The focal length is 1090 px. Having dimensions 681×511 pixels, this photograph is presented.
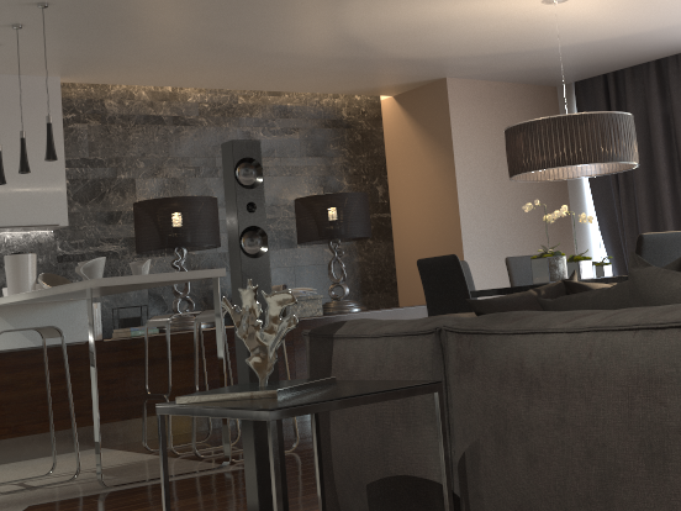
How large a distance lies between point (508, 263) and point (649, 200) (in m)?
2.28

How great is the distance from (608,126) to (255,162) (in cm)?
343

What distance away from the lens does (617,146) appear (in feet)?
20.2

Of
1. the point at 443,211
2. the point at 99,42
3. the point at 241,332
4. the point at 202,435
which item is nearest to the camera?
the point at 241,332

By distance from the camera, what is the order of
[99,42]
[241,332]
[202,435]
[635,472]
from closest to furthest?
[635,472]
[241,332]
[99,42]
[202,435]

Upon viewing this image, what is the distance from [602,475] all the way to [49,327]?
169 inches

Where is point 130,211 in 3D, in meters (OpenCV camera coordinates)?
(-1.53, -0.34, 8.31)

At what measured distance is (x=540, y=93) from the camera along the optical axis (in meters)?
9.39

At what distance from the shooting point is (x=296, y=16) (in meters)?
6.55

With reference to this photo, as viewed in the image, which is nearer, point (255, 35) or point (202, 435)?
point (255, 35)

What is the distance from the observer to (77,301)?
7334 mm

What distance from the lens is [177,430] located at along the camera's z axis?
7.65 meters

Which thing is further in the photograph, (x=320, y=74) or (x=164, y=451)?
(x=320, y=74)

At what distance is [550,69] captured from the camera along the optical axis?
8.72 m

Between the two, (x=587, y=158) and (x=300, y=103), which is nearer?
(x=587, y=158)

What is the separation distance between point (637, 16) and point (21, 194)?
430 cm

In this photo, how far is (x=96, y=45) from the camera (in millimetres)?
6926

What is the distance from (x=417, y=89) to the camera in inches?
357

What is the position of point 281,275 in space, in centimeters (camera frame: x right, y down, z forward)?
(-46, 16, 891)

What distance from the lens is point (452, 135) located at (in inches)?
343

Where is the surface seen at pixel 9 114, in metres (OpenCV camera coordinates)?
(-2.19, -0.95, 7.55)

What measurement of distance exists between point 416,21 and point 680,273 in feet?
15.3

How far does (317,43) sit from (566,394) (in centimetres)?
533
